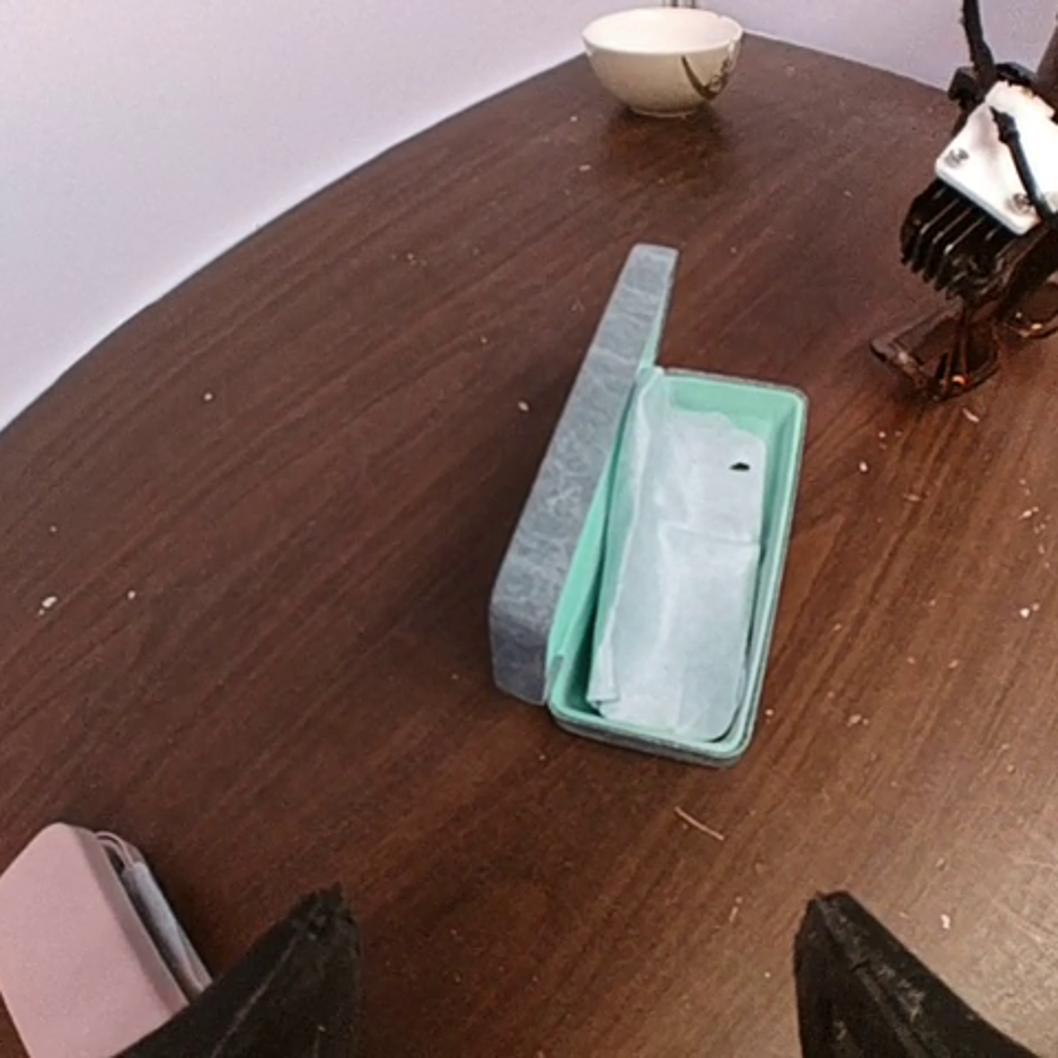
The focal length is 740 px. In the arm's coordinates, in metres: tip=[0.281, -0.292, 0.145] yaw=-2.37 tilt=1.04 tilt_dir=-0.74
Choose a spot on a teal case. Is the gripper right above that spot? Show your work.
Teal case: at (547, 583)
Spot straight below the gripper: (624, 975)
Offset right in the image ≈ -0.012 m
Offset up in the image ≈ 0.088 m
Image right, in the arm's axes = (cos(yaw), sin(yaw)) = (cos(-2.37), sin(-2.37)) = (-0.717, -0.697)
Image up, in the arm's axes = (-sin(yaw), cos(yaw)) = (0.697, -0.717)
Move = offset right · image right + offset up · image up = -0.012 · (-0.717, -0.697) + 0.088 · (0.697, -0.717) = (0.070, -0.055) m
Goal = tip + move = (0.281, -0.292) + (0.070, -0.055) = (0.351, -0.347) m
Length of the move = √(0.070² + (-0.055)²) = 0.089 m
Lined up (within 0.02 m)? 0.089 ≥ 0.02, so no
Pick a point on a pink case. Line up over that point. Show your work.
Pink case: at (89, 986)
Spot straight below the gripper: (624, 975)
Offset right in the image ≈ -0.164 m
Offset up in the image ≈ -0.024 m
Image right, in the arm's axes = (cos(yaw), sin(yaw)) = (cos(-2.37), sin(-2.37)) = (-0.717, -0.697)
Image up, in the arm's axes = (-sin(yaw), cos(yaw)) = (0.697, -0.717)
Move = offset right · image right + offset up · image up = -0.164 · (-0.717, -0.697) + (-0.024) · (0.697, -0.717) = (0.101, 0.132) m
Goal = tip + move = (0.281, -0.292) + (0.101, 0.132) = (0.382, -0.160) m
Length of the move = √(0.101² + 0.132²) = 0.166 m
Lined up to begin with (within 0.02 m)? 0.166 ≥ 0.02, so no
